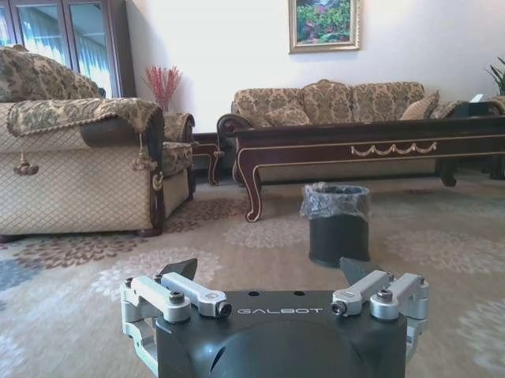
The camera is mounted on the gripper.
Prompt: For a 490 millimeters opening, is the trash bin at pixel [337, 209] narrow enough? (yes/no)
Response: Yes.

